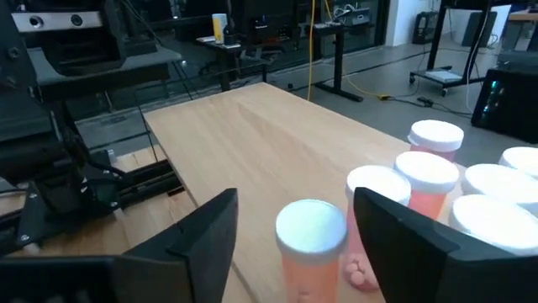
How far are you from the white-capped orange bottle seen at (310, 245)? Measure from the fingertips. Something like 21 millimetres.
